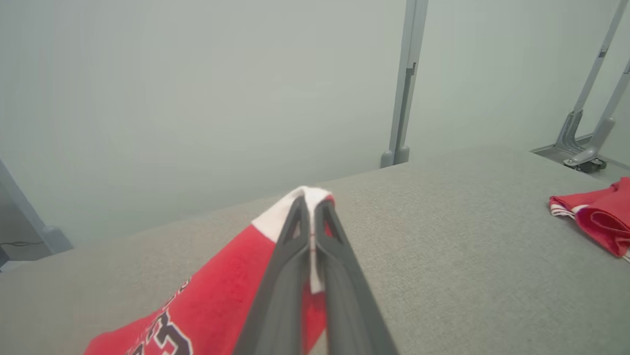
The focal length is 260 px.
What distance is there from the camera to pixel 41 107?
0.507 metres

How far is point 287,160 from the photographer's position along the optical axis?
30.18 inches

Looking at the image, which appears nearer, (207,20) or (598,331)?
(598,331)

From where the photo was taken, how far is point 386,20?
0.677 meters

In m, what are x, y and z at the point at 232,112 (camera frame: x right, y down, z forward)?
(-0.200, -0.156, 0.648)

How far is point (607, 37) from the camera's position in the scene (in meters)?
1.034

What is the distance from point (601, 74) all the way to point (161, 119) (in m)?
1.754

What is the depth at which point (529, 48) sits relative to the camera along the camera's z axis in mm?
902

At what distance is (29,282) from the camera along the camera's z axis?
1.052 feet

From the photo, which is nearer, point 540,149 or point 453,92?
point 453,92

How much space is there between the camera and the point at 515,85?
37.97 inches

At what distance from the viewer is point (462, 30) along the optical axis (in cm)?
77.0

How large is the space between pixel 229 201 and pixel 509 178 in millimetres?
663

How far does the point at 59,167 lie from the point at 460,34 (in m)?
1.088

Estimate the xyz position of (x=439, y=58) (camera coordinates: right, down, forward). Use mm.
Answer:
(370, -354, 789)

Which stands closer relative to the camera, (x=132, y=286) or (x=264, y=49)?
(x=132, y=286)

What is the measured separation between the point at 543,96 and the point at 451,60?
0.574 m

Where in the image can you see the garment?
[207, 308]
